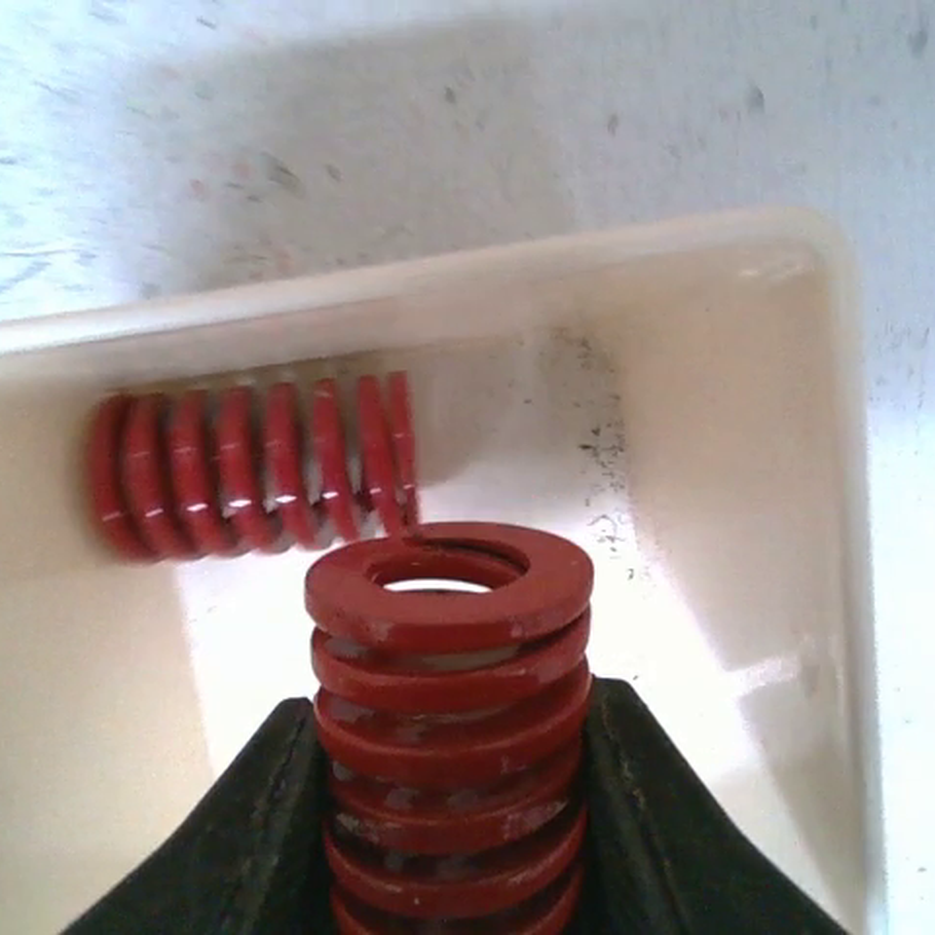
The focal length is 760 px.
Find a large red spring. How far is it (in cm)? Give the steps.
Location: (452, 700)
Edges: (318, 728), (581, 728)
Size in pixels = 581 − 318 = 263 px
True size ≈ 2.7 cm
Depth = focal length × true size ÷ size in pixels = 760 × 2.7 ÷ 263 = 7.8 cm
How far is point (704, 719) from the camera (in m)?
0.156
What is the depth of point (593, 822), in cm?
7.7
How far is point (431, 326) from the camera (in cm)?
14.3
